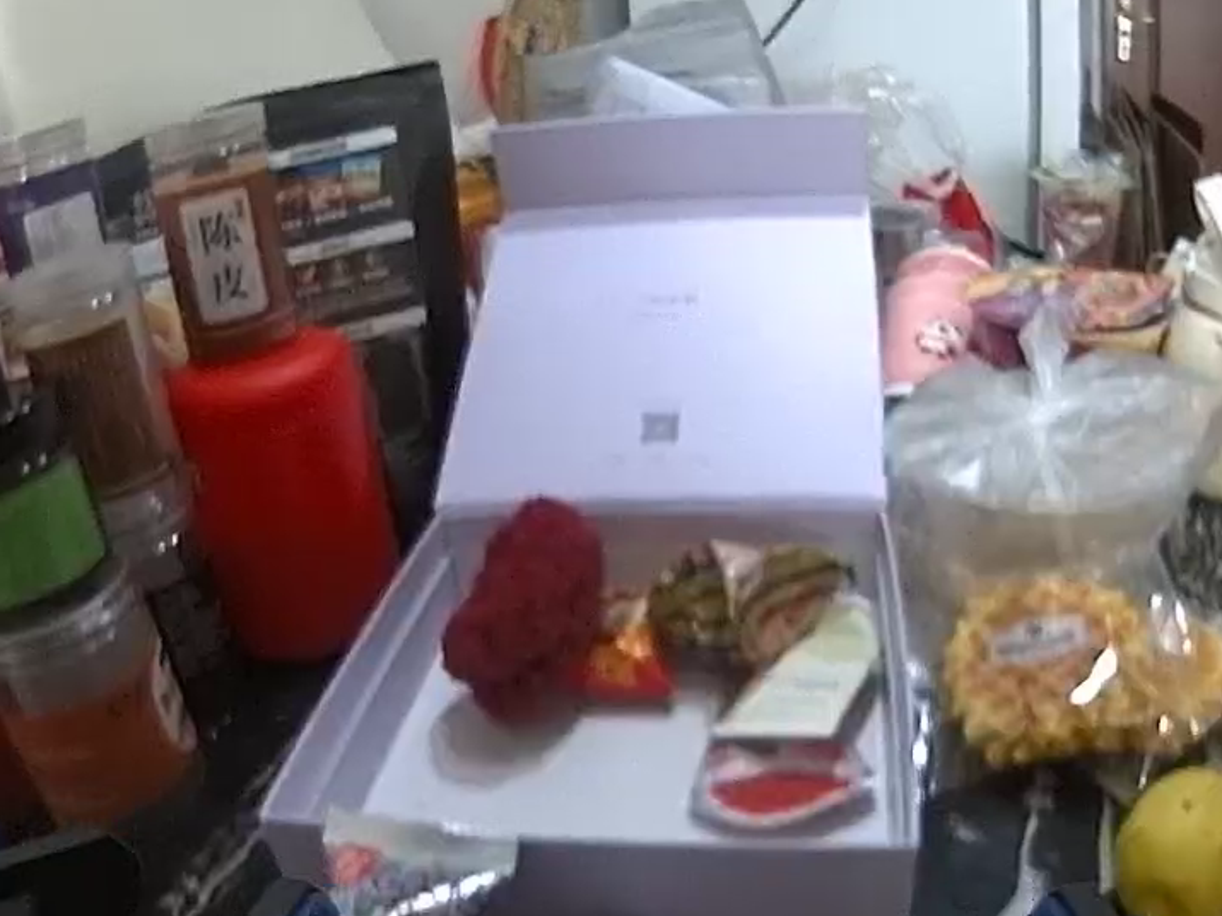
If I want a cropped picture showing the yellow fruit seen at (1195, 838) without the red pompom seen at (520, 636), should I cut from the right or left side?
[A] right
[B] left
[B] left
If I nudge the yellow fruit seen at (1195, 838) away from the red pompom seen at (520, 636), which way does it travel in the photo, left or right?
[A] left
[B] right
[B] right
